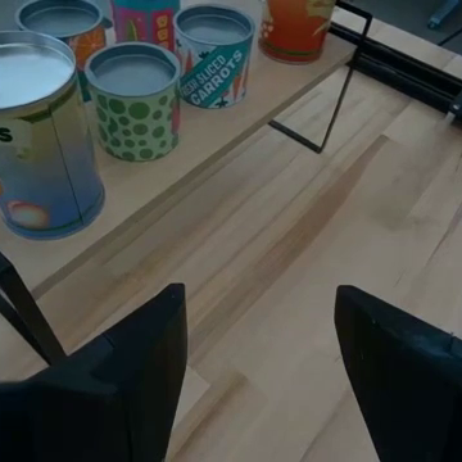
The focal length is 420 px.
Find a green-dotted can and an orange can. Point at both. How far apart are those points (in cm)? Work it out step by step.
Green-dotted can: at (134, 69), depth ≈ 28.3 cm
Orange can: at (297, 18), depth ≈ 36.2 cm
Difference in the image plane ≈ 14.6 cm
Depth difference = 36.2 − 28.3 = 7.9 cm
Total distance = √(difference in the image plane² + depth difference²) = √(14.6² + 7.9²) = 16.6 cm
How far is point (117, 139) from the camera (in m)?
0.289
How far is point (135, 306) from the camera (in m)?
0.401
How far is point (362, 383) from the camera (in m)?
0.090
